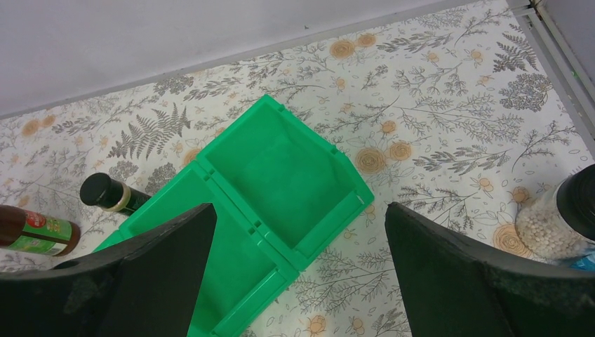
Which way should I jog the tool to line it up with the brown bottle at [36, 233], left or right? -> left
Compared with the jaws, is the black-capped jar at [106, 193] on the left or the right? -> left
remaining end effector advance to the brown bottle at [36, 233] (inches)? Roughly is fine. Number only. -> 4
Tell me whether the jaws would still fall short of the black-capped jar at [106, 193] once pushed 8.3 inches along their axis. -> No
